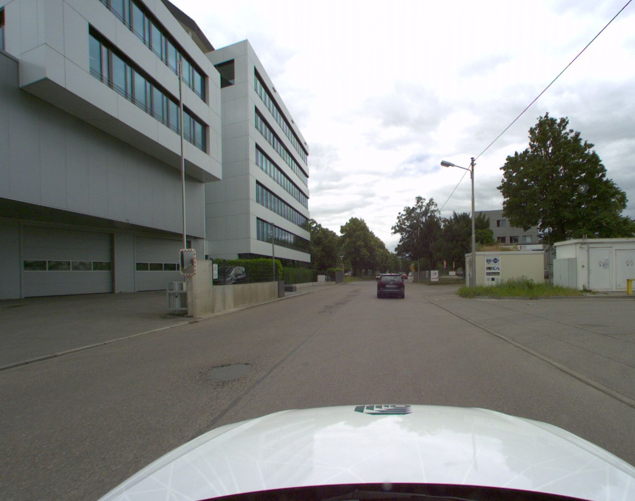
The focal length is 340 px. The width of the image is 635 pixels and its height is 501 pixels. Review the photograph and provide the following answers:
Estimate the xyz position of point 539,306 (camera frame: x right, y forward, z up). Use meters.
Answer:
(9.09, 12.60, -2.25)

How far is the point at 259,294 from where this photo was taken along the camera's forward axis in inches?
772

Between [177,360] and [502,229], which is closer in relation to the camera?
[177,360]

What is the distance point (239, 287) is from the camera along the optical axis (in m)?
17.2

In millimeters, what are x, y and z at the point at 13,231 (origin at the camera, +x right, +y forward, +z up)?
(-13991, 19219, 758)

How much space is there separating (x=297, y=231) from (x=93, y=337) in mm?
41139

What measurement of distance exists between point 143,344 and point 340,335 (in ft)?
14.3

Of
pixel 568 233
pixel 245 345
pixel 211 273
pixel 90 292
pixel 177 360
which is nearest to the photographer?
pixel 177 360

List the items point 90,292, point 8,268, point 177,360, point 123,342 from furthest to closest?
point 90,292
point 8,268
point 123,342
point 177,360

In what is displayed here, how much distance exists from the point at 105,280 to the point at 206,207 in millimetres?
14017

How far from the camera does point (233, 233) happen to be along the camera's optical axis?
33913 millimetres

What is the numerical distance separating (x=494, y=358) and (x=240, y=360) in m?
4.65

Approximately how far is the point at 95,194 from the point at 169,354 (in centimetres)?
1409

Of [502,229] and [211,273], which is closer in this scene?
[211,273]

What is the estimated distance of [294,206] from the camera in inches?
1931

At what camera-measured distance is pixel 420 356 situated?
6.17m

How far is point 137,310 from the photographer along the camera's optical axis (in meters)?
13.9

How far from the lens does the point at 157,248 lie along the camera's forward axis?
25.5 m

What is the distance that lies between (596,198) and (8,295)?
37.4 m

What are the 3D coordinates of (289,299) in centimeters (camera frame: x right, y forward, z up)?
(-164, 2294, -317)

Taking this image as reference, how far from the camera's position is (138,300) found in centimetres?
1708

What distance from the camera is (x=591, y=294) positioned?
1591cm

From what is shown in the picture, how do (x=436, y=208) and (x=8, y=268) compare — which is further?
(x=436, y=208)
